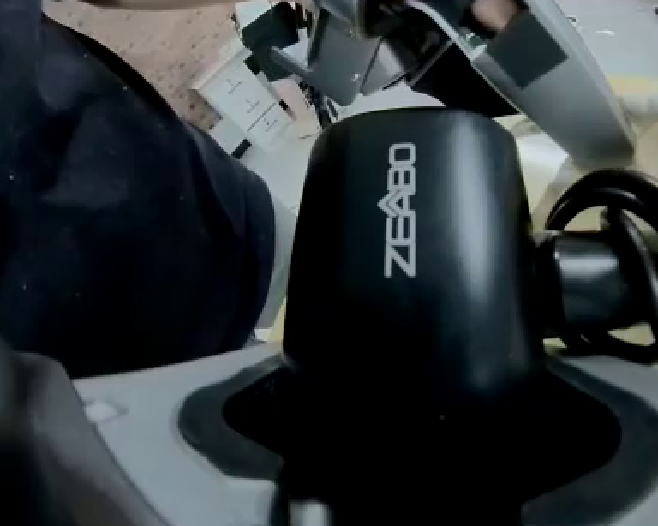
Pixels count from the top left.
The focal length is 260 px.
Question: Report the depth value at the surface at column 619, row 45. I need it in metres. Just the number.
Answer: 0.573

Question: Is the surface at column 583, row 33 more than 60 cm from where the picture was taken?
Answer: Yes

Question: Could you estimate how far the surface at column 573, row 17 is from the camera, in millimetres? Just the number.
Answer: 831

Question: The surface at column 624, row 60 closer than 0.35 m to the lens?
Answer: No

